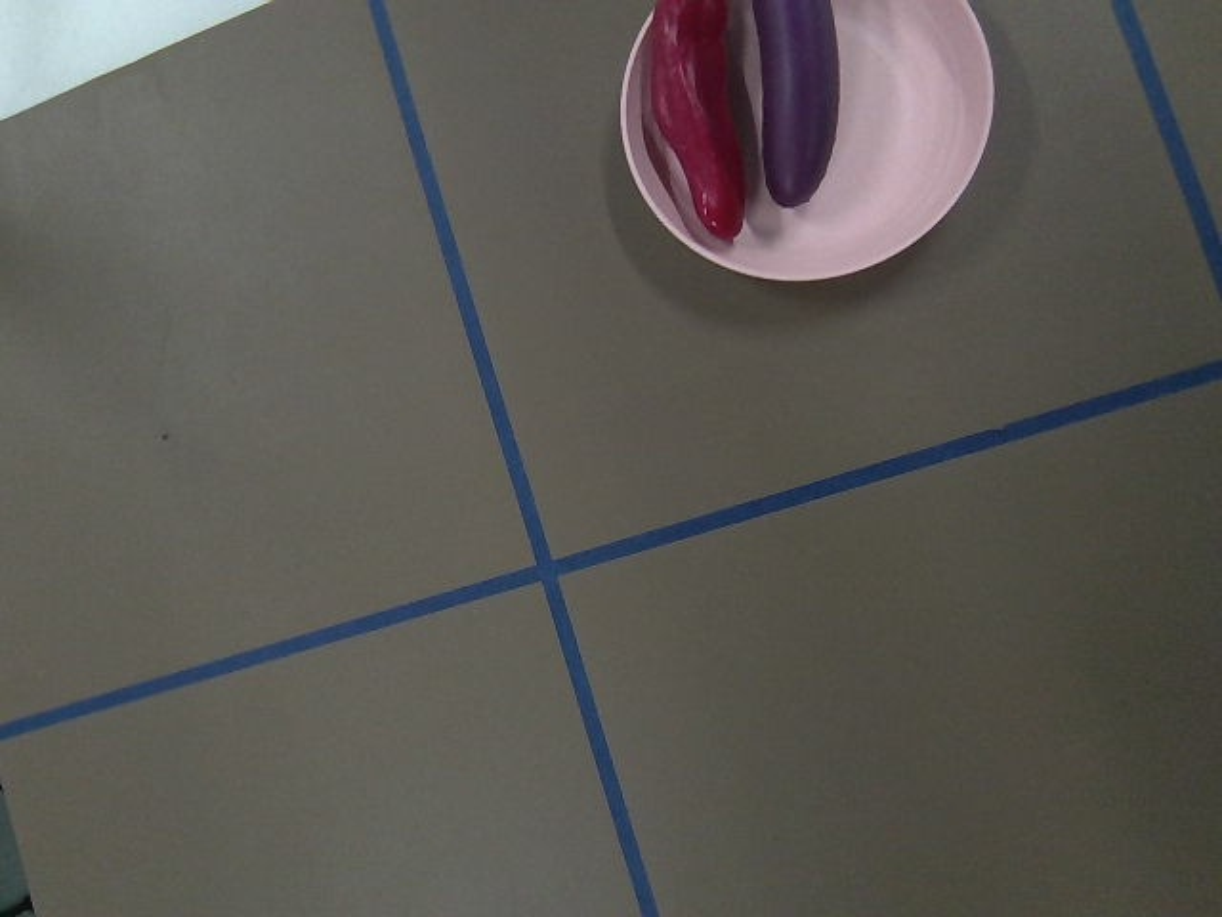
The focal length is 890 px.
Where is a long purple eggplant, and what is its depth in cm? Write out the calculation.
Pixel: (799, 56)
Opposite edges: (763, 103), (839, 99)
Span in the image = sqrt((839 - 763)**2 + (103 - 99)**2) = 76 px
Actual span ~ 4.1 cm
Distance from the camera = focal length * actual span / span in the image = 890 * 4.1 / 76 = 48.0 cm
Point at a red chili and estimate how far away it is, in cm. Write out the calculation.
Pixel: (690, 67)
Opposite edges: (657, 123), (731, 116)
Span in the image = sqrt((731 - 657)**2 + (123 - 116)**2) = 74 px
Actual span ~ 4.1 cm
Distance from the camera = focal length * actual span / span in the image = 890 * 4.1 / 74 = 49.3 cm
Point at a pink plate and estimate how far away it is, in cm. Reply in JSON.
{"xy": [913, 56], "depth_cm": 48.9}
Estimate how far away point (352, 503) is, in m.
0.560
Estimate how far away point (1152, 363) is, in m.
0.475
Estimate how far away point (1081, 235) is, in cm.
48.3
